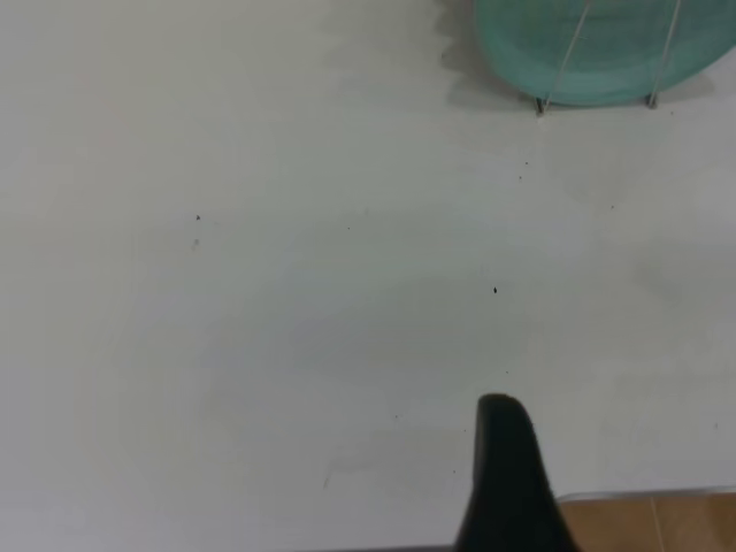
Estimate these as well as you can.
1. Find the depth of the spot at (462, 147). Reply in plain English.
Approximately 52.0 cm.
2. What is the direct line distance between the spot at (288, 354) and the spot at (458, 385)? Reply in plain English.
approx 10.9 cm
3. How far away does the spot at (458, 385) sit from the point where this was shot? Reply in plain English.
The depth is 43.4 cm.
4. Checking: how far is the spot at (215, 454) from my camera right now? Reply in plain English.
Close to 42.2 cm.
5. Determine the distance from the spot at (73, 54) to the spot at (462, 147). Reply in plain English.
That's roughly 32.7 cm.
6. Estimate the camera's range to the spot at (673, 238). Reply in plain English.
That's 47.6 cm.
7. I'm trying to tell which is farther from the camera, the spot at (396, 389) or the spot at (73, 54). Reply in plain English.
My answer is the spot at (73, 54).
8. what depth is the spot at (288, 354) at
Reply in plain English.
Its depth is about 44.9 cm.
